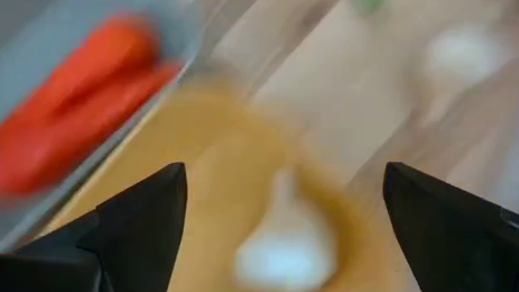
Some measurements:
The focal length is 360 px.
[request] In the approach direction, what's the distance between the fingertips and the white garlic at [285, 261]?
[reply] 4.0 inches
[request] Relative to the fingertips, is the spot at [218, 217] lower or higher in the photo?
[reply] lower
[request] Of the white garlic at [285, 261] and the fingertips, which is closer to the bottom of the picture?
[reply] the white garlic at [285, 261]
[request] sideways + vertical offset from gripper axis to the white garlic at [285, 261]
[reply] right by 0.5 inches and down by 4.7 inches
